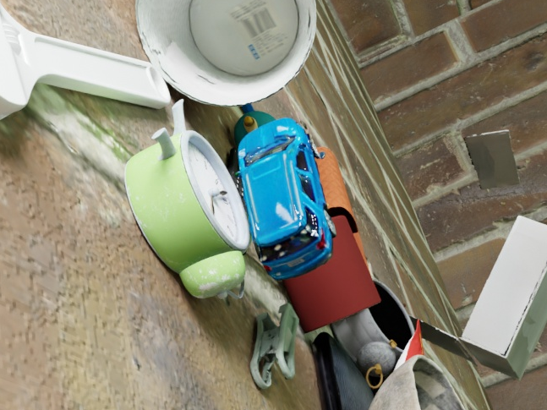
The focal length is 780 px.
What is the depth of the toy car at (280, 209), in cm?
49.3
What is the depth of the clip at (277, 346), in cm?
54.0
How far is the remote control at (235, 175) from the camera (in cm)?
63.7
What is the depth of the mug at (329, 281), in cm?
69.5
